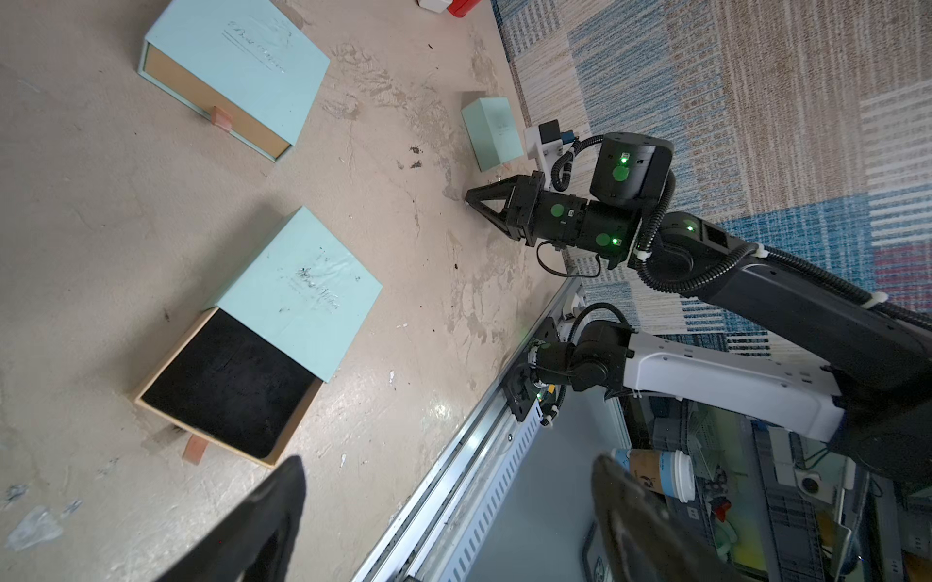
(1) Measure how far the drawer-style jewelry box @ (307, 287) is from the gripper's fingertips. Measure in metres. A rough figure will do.
Solution: 0.18 m
